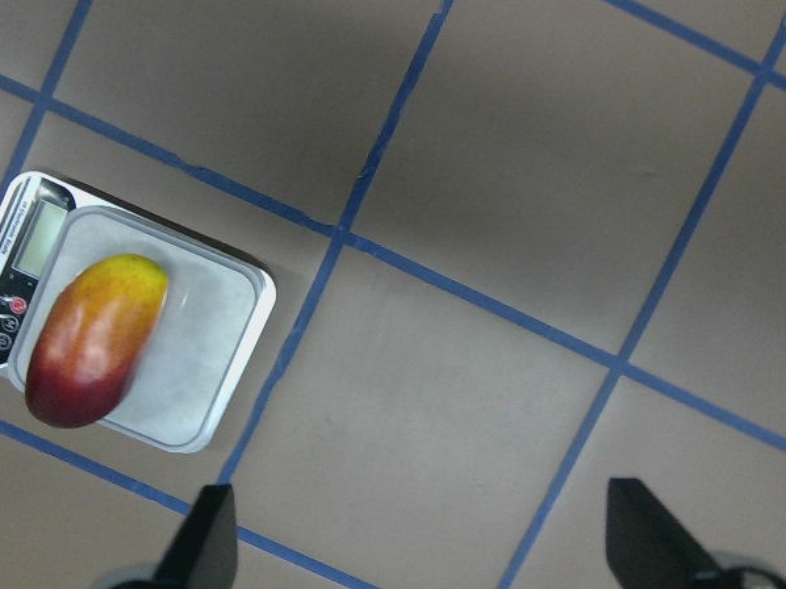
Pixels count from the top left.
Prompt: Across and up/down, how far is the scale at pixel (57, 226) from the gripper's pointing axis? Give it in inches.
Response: left 9.3 inches and up 2.5 inches

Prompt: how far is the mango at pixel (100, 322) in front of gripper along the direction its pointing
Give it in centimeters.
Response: 23.6 centimeters

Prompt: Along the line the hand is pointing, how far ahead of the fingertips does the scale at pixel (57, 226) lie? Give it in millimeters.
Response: 283 millimeters

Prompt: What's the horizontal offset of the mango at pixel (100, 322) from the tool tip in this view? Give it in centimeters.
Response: left 18.7 centimeters

